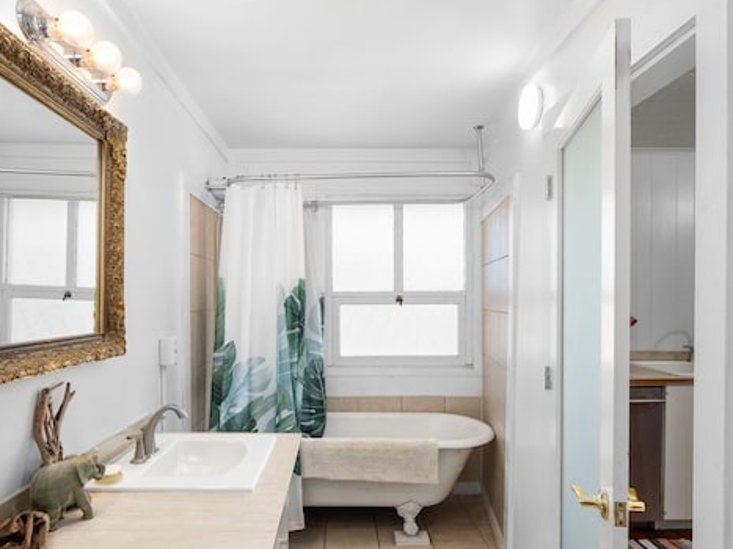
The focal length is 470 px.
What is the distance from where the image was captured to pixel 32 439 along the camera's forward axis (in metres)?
1.15

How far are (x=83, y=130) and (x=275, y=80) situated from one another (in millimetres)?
1102

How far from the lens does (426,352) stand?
3.35 meters

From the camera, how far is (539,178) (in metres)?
1.99

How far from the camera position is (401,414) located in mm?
3194

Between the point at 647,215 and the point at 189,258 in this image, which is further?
the point at 647,215

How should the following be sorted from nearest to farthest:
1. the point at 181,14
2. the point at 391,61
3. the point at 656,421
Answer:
the point at 181,14 → the point at 391,61 → the point at 656,421

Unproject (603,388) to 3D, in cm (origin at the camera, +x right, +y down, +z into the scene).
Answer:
(52, 25, 106)

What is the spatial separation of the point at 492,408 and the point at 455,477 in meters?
0.53

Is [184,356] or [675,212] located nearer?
[184,356]

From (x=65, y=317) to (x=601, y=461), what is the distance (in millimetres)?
1422

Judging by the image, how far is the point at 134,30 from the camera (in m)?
1.75

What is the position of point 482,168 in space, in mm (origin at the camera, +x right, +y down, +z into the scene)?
(748, -684, 3144)

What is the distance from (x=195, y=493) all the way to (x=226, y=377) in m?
1.26

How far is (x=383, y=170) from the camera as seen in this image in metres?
3.37

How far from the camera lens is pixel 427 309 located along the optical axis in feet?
11.1

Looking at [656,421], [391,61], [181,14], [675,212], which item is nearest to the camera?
[181,14]

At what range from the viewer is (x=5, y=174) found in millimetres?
1051

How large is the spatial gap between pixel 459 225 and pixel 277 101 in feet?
5.04

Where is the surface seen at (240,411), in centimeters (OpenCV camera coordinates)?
(-68, 74, 244)

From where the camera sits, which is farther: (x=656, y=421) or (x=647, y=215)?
(x=647, y=215)

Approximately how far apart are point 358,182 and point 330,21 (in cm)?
157

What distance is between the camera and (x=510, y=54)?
2.10 metres
